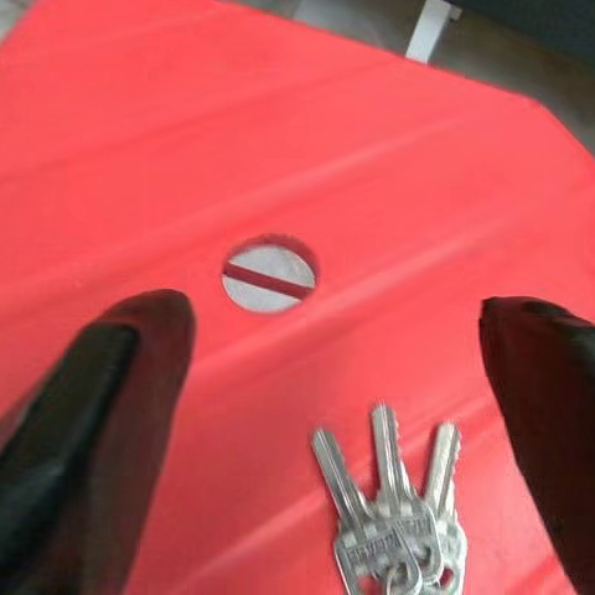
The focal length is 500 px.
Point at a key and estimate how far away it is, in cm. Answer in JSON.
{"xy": [398, 502], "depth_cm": 13.0}
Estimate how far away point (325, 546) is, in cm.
12.4
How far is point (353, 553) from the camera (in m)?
0.123
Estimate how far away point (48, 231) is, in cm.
15.2
